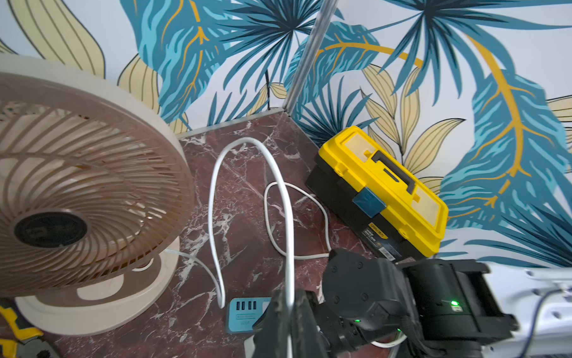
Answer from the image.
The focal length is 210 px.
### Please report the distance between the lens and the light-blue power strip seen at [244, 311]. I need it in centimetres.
39.1 centimetres

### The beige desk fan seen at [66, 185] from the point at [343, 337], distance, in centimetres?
31.4 centimetres

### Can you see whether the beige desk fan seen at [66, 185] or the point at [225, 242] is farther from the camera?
the point at [225, 242]

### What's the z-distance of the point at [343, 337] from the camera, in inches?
10.0 inches

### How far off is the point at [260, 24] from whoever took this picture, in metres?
0.565 metres

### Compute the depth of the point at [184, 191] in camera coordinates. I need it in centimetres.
25.0 centimetres

